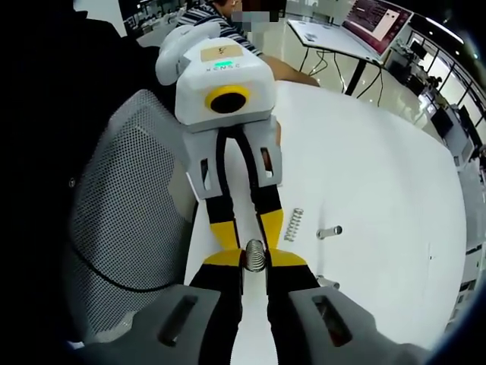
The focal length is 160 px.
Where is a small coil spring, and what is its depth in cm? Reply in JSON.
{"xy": [291, 233], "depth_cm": 22.7}
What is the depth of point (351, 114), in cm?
34.3
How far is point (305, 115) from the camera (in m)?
0.34
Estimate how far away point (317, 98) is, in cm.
36.5
